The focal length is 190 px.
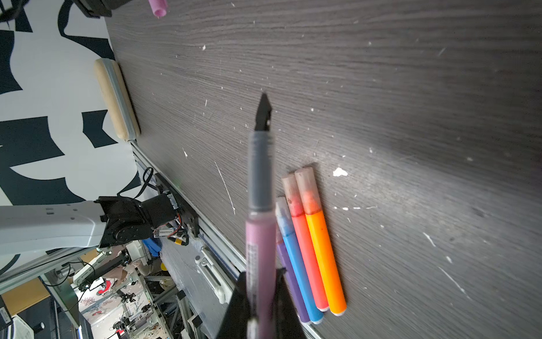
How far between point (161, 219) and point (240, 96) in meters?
0.336

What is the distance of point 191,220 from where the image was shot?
392 millimetres

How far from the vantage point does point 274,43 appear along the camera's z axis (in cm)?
15.5

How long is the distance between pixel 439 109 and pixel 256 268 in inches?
4.57

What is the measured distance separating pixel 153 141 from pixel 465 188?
51.7 cm

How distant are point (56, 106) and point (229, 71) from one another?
1.832 feet

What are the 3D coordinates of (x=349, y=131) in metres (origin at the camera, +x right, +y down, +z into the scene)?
(0.054, -0.024, 0.137)

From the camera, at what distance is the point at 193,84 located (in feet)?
0.827

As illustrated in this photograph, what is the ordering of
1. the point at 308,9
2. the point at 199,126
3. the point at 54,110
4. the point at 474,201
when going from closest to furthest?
the point at 474,201, the point at 308,9, the point at 199,126, the point at 54,110

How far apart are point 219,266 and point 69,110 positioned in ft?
1.781

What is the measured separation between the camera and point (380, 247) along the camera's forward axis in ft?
0.486

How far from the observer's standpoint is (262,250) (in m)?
0.070

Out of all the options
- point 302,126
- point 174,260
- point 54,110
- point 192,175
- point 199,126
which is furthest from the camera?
point 174,260

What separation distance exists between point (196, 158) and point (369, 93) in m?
0.269

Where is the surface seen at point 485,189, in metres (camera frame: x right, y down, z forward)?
(0.106, 0.009, 0.102)

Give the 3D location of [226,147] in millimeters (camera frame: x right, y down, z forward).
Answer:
(-59, -27, 245)

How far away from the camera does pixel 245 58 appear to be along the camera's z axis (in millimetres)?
179

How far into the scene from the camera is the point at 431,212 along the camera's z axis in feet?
0.393

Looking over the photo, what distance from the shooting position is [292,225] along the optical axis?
0.650ft

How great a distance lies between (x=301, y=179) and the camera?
6.48 inches

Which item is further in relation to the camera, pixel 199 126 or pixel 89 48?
pixel 89 48

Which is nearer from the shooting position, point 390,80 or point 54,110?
point 390,80
